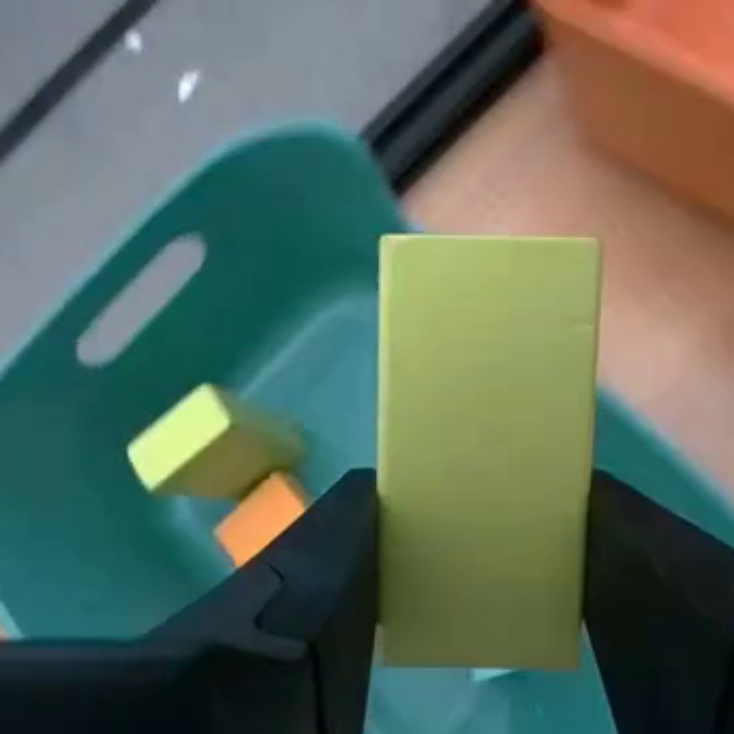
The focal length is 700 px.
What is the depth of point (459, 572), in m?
0.099
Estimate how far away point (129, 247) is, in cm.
17.8
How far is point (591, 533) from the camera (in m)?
0.092
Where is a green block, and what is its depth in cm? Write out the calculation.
Location: (488, 300)
Edges: (483, 666), (490, 238)
Size in the image = sqrt((490 - 483)^2 + (666 - 238)^2) = 428 px
Actual size ≈ 6.1 cm
Depth = focal length * actual size / size in the image = 700 * 6.1 / 428 = 10.0 cm
